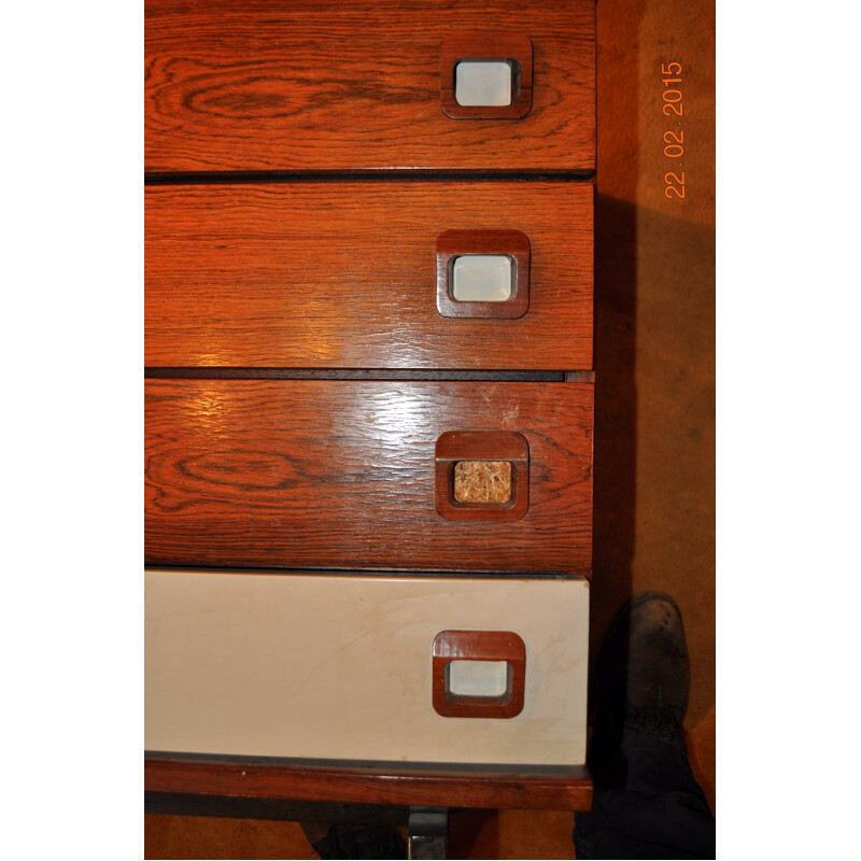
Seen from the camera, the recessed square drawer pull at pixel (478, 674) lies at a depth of 74 centimetres.
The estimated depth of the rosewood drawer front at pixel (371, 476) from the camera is 73 centimetres.
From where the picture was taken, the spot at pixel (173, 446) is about 74 centimetres away.
